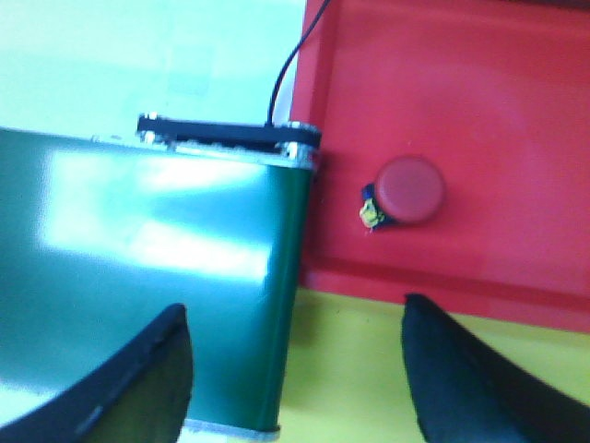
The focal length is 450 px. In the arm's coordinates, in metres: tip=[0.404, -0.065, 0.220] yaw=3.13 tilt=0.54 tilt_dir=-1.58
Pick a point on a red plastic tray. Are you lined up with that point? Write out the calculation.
Red plastic tray: at (474, 85)
Going straight down, the gripper lands at: (303, 309)
Offset right in the image ~ 0.129 m
Offset up in the image ~ 0.157 m
Image right, in the arm's axes = (cos(yaw), sin(yaw)) = (cos(3.13), sin(3.13)) = (-1.000, 0.012)
Image up, in the arm's axes = (-sin(yaw), cos(yaw)) = (-0.012, -1.000)
Move = offset right * image right + offset up * image up = 0.129 * (-1.000, 0.012) + 0.157 * (-0.012, -1.000) = (-0.131, -0.155) m
Target = tip + move = (0.404, -0.065) + (-0.131, -0.155) = (0.273, -0.220) m
Distance to move = sqrt((-0.131)**2 + (-0.155)**2) = 0.203 m
Lined up (within 0.02 m)? 0.203 >= 0.02, so no
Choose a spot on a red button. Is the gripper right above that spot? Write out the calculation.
Red button: at (410, 186)
Going straight down, the gripper lands at: (303, 309)
Offset right in the image ~ 0.060 m
Offset up in the image ~ 0.066 m
Image right, in the arm's axes = (cos(yaw), sin(yaw)) = (cos(3.13), sin(3.13)) = (-1.000, 0.012)
Image up, in the arm's axes = (-sin(yaw), cos(yaw)) = (-0.012, -1.000)
Move = offset right * image right + offset up * image up = 0.060 * (-1.000, 0.012) + 0.066 * (-0.012, -1.000) = (-0.061, -0.065) m
Target = tip + move = (0.404, -0.065) + (-0.061, -0.065) = (0.343, -0.130) m
Distance to move = sqrt((-0.061)**2 + (-0.065)**2) = 0.089 m
Lined up (within 0.02 m)? 0.089 >= 0.02, so no
